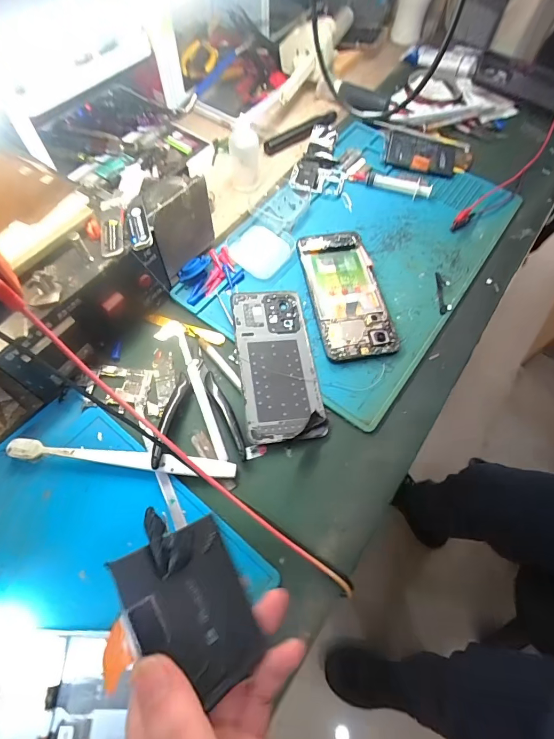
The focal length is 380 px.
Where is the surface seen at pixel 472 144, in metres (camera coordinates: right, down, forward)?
(0.259, -0.299, 0.509)

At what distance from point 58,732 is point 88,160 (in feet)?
1.78

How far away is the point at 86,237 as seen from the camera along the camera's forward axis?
12.53 inches

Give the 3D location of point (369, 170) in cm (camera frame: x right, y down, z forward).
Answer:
(11.7, -25.1, 48.3)

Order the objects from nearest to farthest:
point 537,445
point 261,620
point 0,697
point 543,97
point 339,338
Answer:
point 261,620 → point 0,697 → point 339,338 → point 543,97 → point 537,445

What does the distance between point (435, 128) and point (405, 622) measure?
99.8 centimetres

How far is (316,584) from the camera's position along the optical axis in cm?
28.8

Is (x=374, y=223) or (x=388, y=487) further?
(x=374, y=223)

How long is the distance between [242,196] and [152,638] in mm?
453

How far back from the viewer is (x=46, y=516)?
1.006ft

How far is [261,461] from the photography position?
13.00 inches

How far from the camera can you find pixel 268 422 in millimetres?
336

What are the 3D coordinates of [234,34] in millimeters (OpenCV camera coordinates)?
(-67, -532, 608)

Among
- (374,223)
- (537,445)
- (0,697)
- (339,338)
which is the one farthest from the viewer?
(537,445)

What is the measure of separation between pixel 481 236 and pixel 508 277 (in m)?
0.06

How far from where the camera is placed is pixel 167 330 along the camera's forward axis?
0.38m

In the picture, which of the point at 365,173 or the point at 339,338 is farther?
the point at 365,173

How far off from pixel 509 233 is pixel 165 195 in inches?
14.98

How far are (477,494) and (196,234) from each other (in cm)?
58.5

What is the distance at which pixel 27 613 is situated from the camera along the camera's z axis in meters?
0.27

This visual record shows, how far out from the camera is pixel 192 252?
0.41 metres

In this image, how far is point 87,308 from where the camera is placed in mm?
348

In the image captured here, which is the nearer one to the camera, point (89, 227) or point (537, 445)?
point (89, 227)
